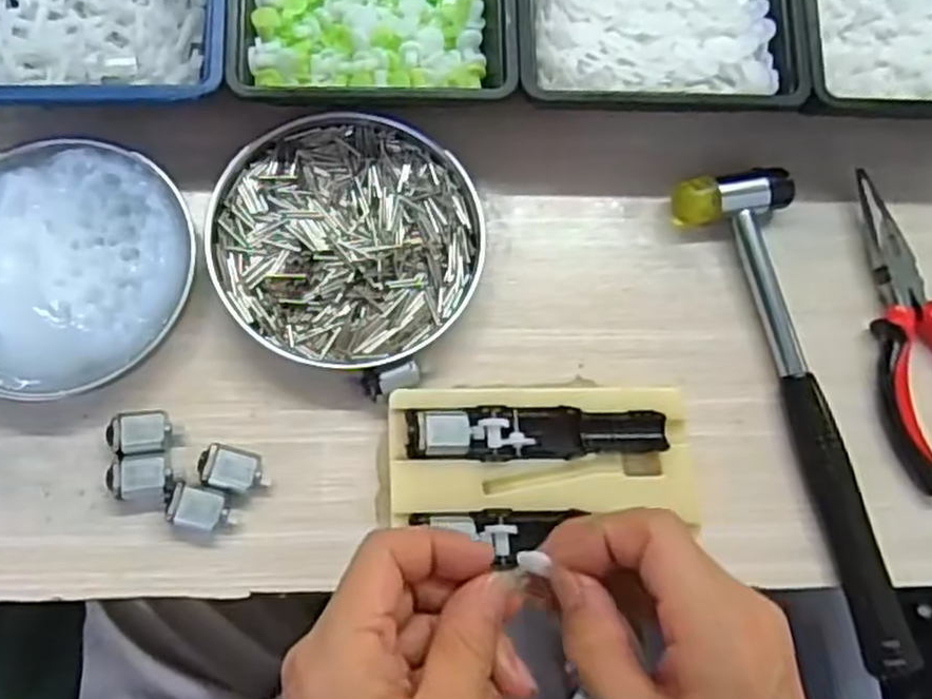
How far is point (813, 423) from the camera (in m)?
0.362
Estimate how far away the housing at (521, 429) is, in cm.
36.2
